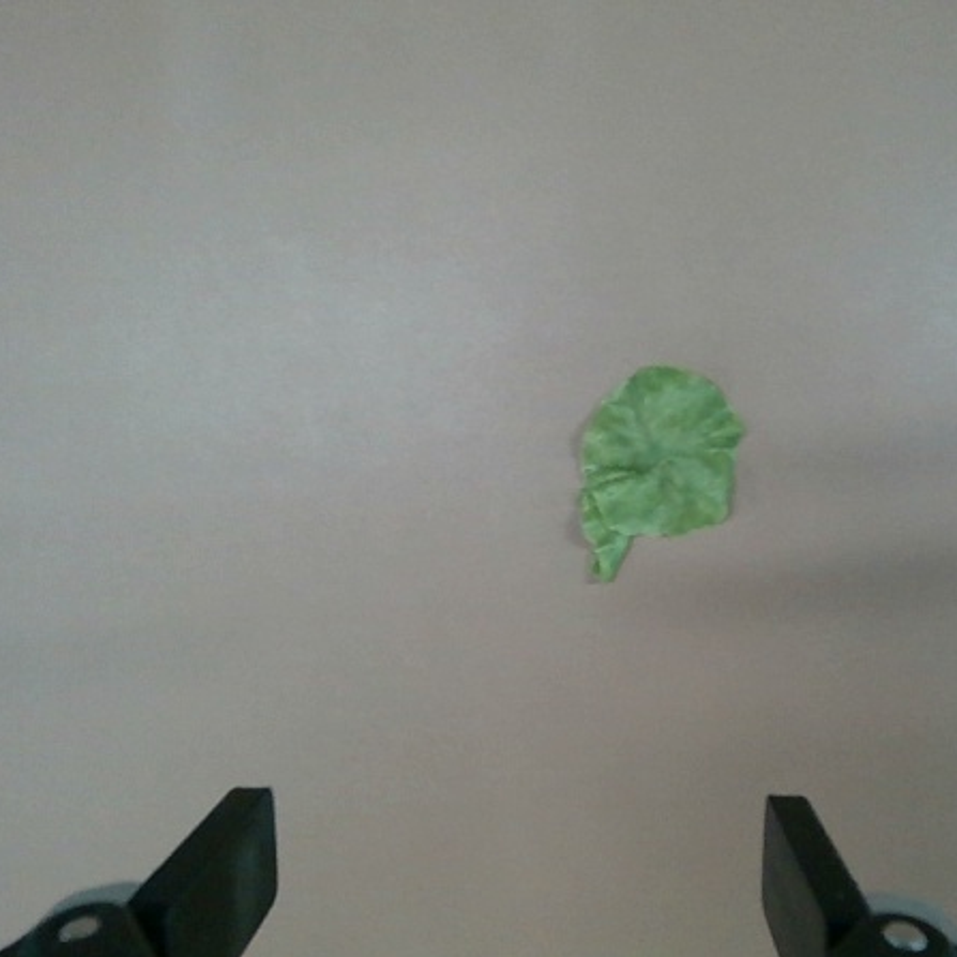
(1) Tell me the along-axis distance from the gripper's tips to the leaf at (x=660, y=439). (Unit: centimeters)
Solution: 39.7 centimeters.
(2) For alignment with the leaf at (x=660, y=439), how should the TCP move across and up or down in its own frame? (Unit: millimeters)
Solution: Right: 67 millimeters; up: 83 millimeters.
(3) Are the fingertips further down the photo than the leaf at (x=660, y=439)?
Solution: Yes.
